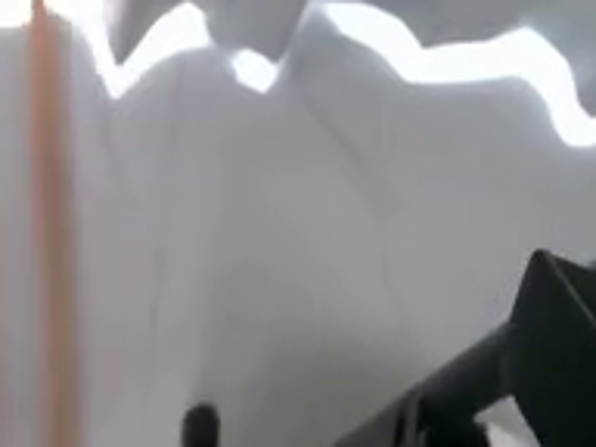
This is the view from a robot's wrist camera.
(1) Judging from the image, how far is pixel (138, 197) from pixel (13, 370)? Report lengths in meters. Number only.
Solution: 0.3
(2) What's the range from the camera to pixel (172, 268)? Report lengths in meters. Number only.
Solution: 1.2
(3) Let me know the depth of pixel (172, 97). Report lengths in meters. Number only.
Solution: 1.3
